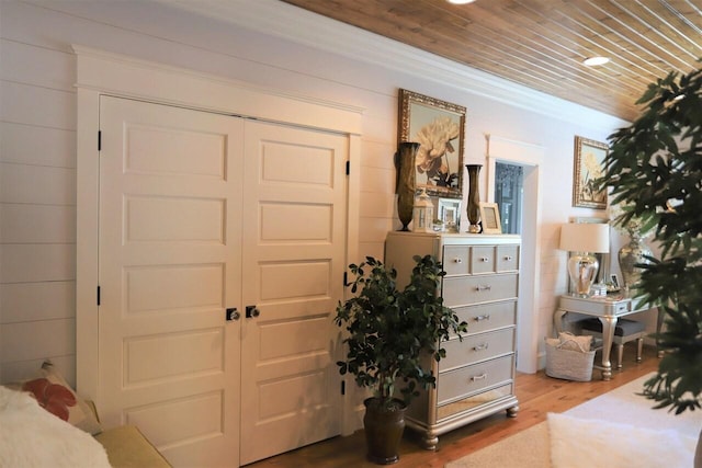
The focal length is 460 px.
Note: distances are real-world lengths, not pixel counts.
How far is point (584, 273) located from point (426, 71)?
2684mm

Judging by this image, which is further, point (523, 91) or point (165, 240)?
point (523, 91)

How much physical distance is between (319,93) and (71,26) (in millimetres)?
1353

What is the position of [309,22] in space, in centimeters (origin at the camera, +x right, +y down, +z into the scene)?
(-24, -125, 272)

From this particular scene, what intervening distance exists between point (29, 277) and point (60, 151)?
1.92 feet

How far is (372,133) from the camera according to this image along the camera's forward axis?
3203mm

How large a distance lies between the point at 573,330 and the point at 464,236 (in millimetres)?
2610

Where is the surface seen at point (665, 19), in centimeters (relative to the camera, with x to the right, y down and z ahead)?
(183, -125, 267)

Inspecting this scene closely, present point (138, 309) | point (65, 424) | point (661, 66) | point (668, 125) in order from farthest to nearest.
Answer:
point (661, 66) > point (138, 309) > point (65, 424) > point (668, 125)

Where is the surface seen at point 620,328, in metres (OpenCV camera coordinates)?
(2.71, 0.95, 4.63)

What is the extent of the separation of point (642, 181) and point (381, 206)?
229 centimetres

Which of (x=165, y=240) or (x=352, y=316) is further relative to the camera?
(x=352, y=316)

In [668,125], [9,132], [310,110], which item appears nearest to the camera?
[668,125]

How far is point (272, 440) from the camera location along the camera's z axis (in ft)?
9.27

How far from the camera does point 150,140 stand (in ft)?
7.67

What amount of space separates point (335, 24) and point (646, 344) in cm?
539

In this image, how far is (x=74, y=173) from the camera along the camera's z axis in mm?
2141

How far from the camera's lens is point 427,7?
2.57 meters

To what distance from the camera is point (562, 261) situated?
4.79 meters

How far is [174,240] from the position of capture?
8.00ft

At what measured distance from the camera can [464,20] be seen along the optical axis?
273 centimetres

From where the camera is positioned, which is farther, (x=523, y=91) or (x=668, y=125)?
(x=523, y=91)

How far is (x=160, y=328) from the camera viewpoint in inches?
94.8
